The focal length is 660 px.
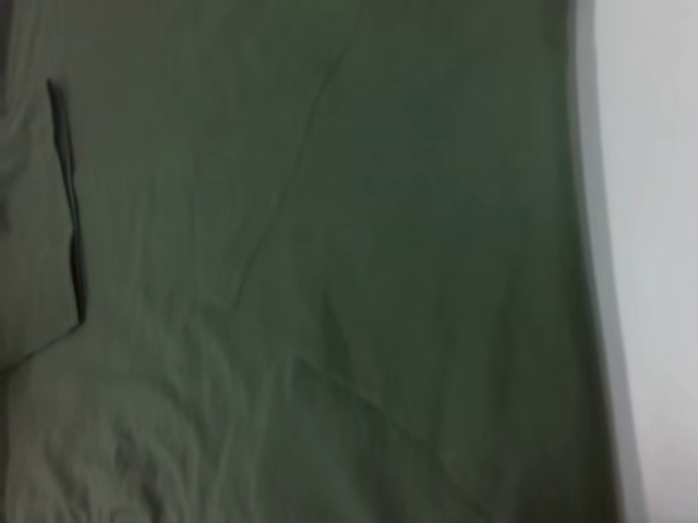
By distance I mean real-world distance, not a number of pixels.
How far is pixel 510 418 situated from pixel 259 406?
117 mm

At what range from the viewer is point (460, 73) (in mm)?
243

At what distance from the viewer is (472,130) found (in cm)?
23.6

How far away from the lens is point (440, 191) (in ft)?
0.790

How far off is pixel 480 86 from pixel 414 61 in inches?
1.33

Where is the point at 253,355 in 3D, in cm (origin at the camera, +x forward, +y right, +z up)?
(29.2, -4.5, -4.1)

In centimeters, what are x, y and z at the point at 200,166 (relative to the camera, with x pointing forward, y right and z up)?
(34.2, -8.0, 5.0)

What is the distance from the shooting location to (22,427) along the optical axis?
0.423 m

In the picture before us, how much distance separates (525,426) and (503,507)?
0.084ft

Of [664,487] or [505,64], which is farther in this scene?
[505,64]

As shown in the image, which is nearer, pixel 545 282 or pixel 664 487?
pixel 664 487

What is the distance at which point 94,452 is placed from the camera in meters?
0.362

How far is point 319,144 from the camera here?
0.286 meters

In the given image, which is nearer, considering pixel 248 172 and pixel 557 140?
pixel 557 140

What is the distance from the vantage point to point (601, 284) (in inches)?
7.85

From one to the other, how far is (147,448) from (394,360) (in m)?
0.158

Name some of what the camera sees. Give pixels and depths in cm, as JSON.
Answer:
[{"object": "sleeve hem", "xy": [68, 196], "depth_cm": 43.4}, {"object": "cloth", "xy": [327, 219], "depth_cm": 27.6}]

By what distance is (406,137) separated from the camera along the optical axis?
0.836 ft
